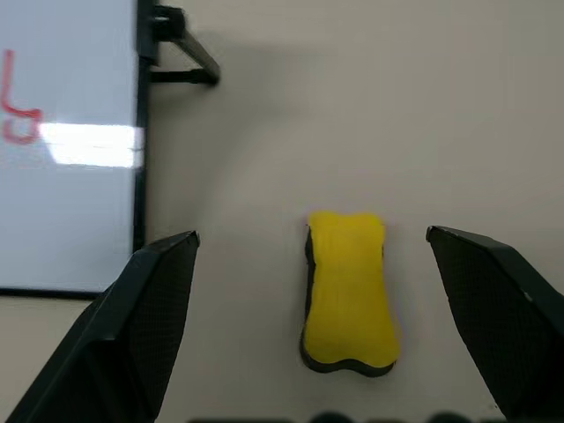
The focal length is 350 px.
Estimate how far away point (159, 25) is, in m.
0.15
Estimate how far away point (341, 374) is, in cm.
14.8
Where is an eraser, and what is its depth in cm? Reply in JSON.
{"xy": [345, 292], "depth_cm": 14.8}
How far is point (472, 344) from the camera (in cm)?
8.0
